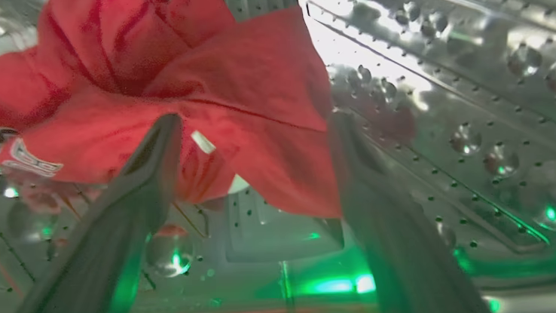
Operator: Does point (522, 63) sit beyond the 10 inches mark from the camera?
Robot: nope
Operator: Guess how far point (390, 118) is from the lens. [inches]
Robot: 9.4 inches
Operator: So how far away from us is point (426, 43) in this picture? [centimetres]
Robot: 22.9 centimetres
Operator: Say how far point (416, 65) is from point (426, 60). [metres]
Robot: 0.007 metres
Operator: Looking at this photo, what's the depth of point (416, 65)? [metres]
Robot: 0.233 metres
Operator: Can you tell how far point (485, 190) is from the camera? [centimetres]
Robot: 20.2 centimetres
